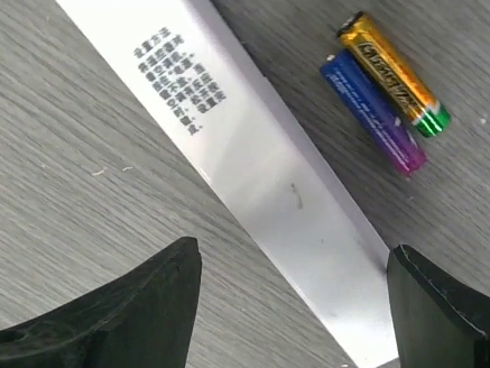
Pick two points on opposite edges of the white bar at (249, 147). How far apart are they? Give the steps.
Actual size ~ 3.1 cm
Opposite edges: (208, 182), (291, 113)
Size in pixels = sqrt((291 - 208)**2 + (182 - 113)**2) = 108 px
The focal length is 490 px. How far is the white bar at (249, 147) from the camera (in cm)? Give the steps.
Depth = focal length * actual size / size in pixels = 490 * 3.1 / 108 = 14.1 cm
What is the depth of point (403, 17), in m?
0.14
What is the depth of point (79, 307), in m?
0.09
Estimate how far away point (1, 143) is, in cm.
17.0
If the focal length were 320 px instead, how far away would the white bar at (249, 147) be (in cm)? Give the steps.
Depth = focal length * actual size / size in pixels = 320 * 3.1 / 108 = 9.2 cm
